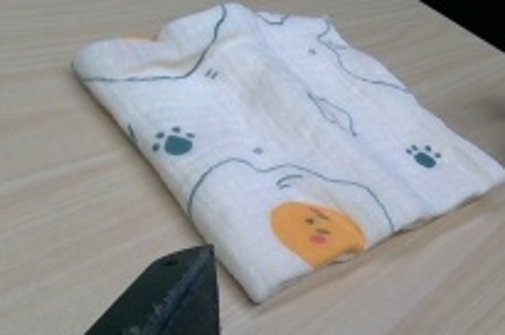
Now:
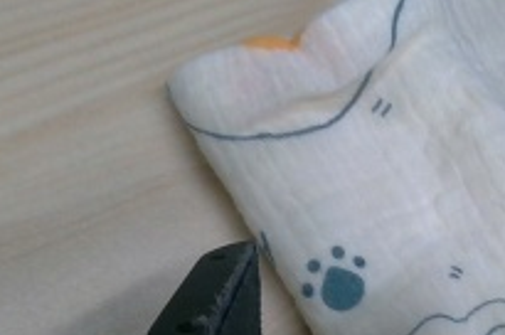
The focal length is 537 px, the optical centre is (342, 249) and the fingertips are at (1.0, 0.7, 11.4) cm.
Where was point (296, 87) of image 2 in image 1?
[154, 56]
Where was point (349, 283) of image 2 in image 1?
[183, 143]
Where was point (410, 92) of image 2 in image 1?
[229, 65]
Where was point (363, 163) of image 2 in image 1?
[198, 97]
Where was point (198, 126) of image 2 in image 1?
[90, 77]
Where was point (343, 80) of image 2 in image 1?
[183, 53]
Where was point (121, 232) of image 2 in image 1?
[36, 129]
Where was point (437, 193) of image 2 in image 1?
[247, 115]
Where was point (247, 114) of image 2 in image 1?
[122, 68]
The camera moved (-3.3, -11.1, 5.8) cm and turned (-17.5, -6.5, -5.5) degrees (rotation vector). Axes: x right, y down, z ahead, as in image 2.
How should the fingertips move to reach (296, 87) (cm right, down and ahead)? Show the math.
In image 1: (154, 56)
Lens distortion: small
Without the rotation = (154, 56) rotated by (17.5, 6.5, 5.5) degrees = (223, -166)
Parallax in y = -166 - 87 = -253 px
Pixels from centre = -166 - 249 = -415 px
Depth = (focal length * move down - pixels from centre * move ahead) / parallax = (537 * (-11.1) - (-415) * 5.8) / (-253) = (-5960.7 - (-2407)) / (-253) = -3553.7 / (-253) = 14.0 cm
Right of the camera = (x - centre x) * depth / focal length = (296 - 342) * 14.0 / 537 = -1.2 cm
Down from the camera = (y - centre y) * depth / focal length = (87 - 249) * 14.0 / 537 = -4.2 cm
Offset = (right, down, depth) - fingertips = (-1.2, -4.2, 14.0) - (1.0, 0.7, 11.4) = (-2.2, -4.9, 2.6) cm
If I closed now, would that point be between the fingertips? no
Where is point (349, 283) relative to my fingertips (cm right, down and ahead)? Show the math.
In image 1: (183, 143)
Lens distortion: small
Without the rotation = (183, 143) rotated by (17.5, 6.5, 5.5) degrees = (253, -53)
Parallax in y = -53 - 283 = -336 px
Pixels from centre = -53 - 249 = -302 px
Depth = (focal length * move down - pixels from centre * move ahead) / parallax = (537 * (-11.1) - (-302) * 5.8) / (-336) = (-5960.7 - (-1751.6)) / (-336) = -4209.1 / (-336) = 12.5 cm
Right of the camera = (x - centre x) * depth / focal length = (349 - 342) * 12.5 / 537 = 0.2 cm
Down from the camera = (y - centre y) * depth / focal length = (283 - 249) * 12.5 / 537 = 0.8 cm
Offset = (right, down, depth) - fingertips = (0.2, 0.8, 12.5) - (1.0, 0.7, 11.4) = (-0.8, 0.1, 1.1) cm
If I closed now, would that point be between the fingertips? maybe
